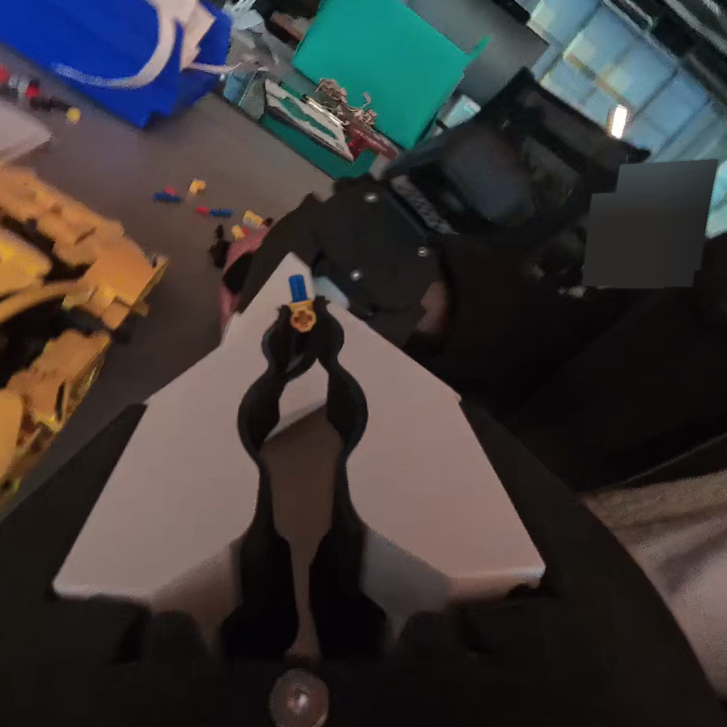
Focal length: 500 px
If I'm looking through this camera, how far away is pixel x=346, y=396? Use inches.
4in
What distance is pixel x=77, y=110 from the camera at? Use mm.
407mm
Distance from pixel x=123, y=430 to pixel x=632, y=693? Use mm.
80mm
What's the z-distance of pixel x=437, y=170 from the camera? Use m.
0.19m
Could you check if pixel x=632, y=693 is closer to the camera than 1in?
no
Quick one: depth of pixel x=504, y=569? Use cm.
7cm
